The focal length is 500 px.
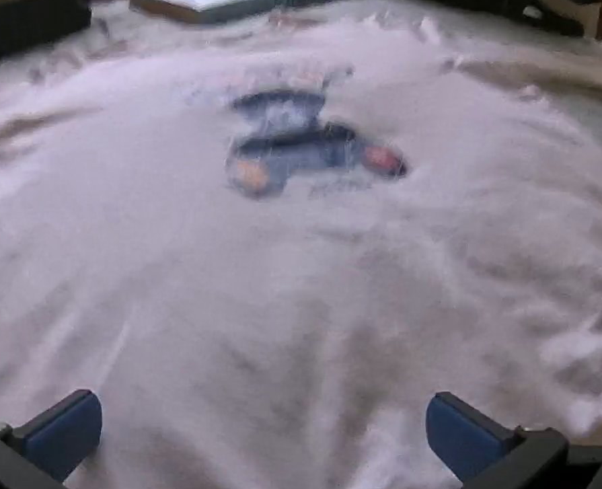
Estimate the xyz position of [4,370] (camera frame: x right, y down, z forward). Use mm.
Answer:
(-108, 45, 156)

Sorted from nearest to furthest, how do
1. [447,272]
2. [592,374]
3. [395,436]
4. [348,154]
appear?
[395,436] < [592,374] < [447,272] < [348,154]

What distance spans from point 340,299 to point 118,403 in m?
0.093

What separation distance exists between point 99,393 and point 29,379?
0.094 feet

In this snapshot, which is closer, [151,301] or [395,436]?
[395,436]

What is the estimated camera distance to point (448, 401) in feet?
0.416

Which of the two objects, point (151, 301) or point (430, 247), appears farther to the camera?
point (430, 247)

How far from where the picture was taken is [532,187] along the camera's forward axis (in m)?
0.272

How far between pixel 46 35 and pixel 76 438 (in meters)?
0.550

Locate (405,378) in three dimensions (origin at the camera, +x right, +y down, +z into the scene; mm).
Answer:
(37, 47, 170)

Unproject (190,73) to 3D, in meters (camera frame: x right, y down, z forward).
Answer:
(-0.086, -0.136, 0.375)

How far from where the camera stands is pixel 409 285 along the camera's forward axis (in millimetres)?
205

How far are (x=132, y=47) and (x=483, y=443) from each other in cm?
45.3

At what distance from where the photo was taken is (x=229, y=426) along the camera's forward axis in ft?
0.493

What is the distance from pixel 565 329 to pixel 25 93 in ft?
1.369

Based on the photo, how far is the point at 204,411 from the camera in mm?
153

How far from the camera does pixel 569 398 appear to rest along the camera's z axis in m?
0.166

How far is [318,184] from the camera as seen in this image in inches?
10.19

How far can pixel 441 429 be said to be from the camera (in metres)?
0.123

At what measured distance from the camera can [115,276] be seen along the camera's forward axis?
19.7cm

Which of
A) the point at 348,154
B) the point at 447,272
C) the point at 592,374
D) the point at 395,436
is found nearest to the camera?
the point at 395,436

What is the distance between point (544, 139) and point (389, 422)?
25.3cm

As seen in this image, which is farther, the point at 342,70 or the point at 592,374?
the point at 342,70
